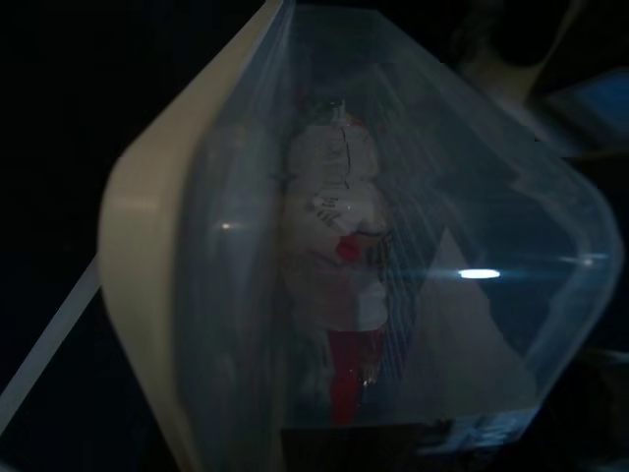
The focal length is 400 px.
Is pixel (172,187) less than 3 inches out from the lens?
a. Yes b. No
a.
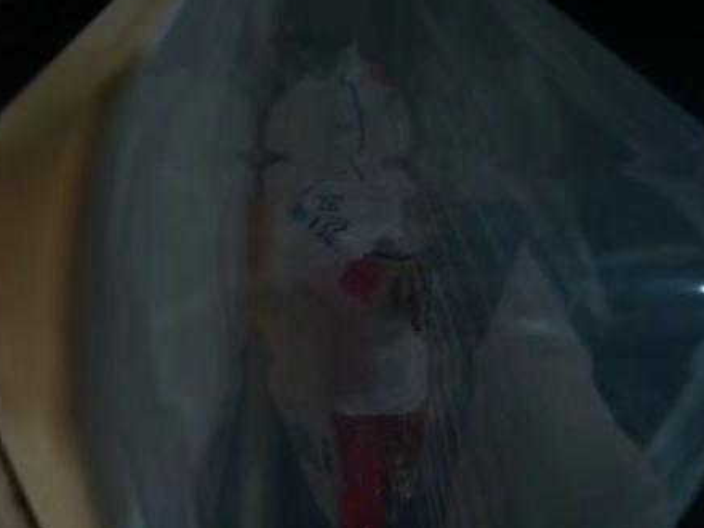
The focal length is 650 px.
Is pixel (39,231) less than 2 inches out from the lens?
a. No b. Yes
a.
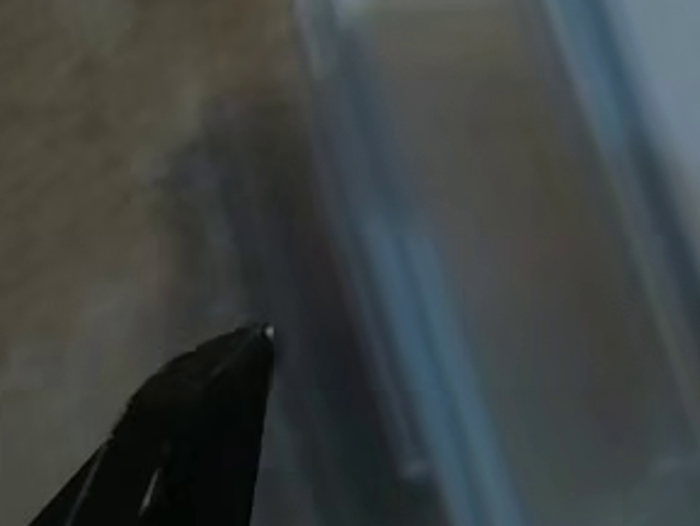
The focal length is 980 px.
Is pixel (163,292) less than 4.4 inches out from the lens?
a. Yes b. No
b.
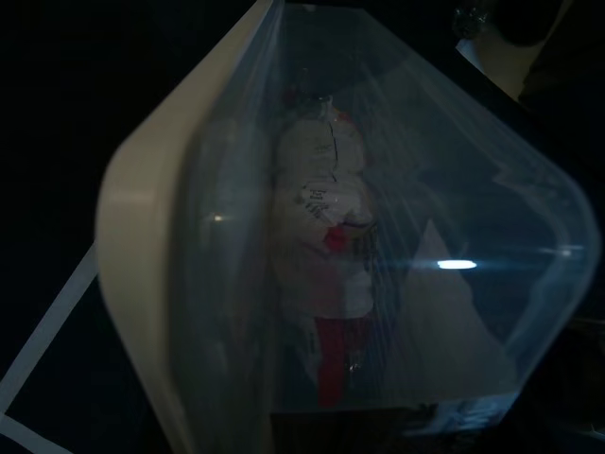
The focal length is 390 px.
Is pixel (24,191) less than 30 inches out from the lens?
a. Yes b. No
a.
